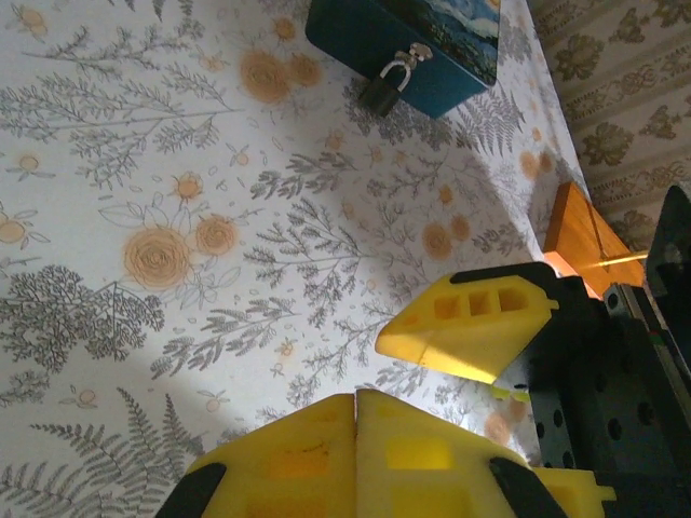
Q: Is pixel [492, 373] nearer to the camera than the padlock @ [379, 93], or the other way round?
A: Pixel [492, 373] is nearer the lens.
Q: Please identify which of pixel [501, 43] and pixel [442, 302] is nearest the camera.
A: Pixel [442, 302] is the nearer one.
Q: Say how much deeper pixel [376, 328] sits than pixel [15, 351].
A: I'd say 13.7 centimetres.
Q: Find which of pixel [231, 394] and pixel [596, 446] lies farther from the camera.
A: My answer is pixel [231, 394].
